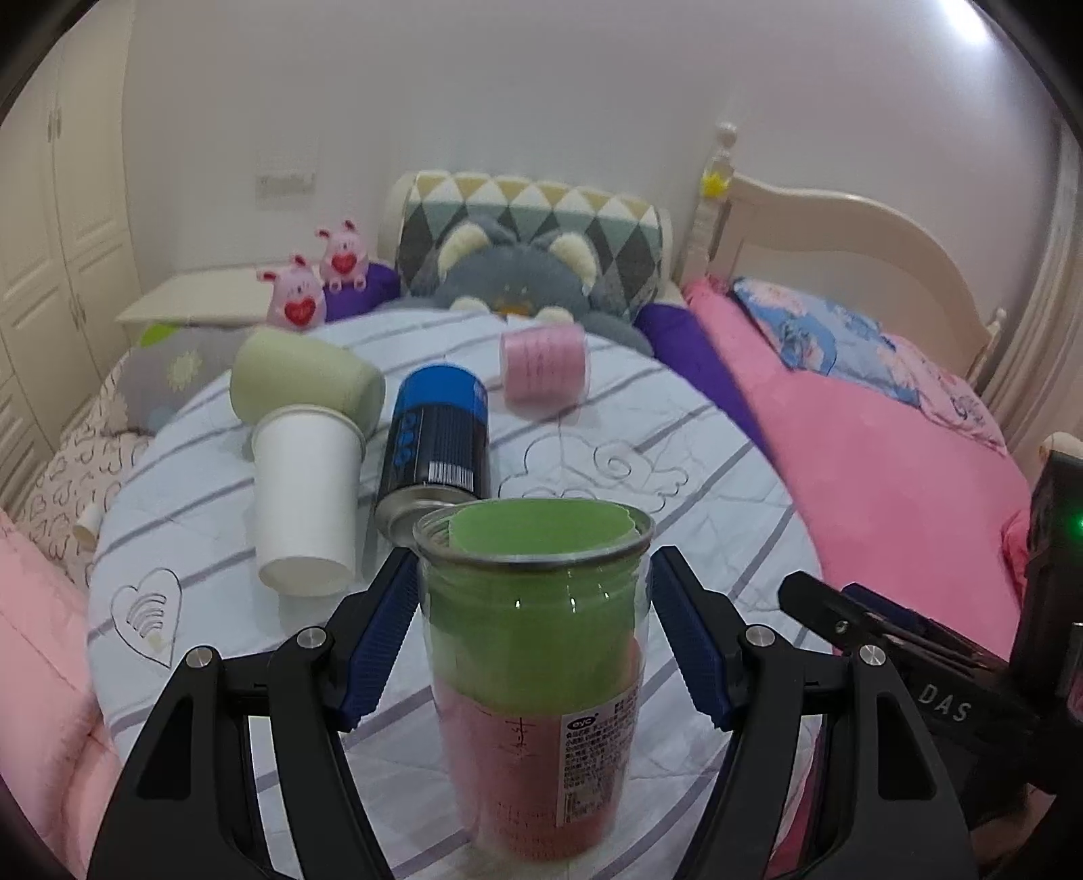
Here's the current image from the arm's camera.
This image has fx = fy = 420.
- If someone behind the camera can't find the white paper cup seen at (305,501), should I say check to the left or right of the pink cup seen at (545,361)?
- Left.
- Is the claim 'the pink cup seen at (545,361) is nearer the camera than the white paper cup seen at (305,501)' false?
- Yes.
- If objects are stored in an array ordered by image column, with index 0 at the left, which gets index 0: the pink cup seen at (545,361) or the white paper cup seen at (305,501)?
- The white paper cup.
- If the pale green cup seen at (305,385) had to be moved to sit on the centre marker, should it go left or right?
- Right.
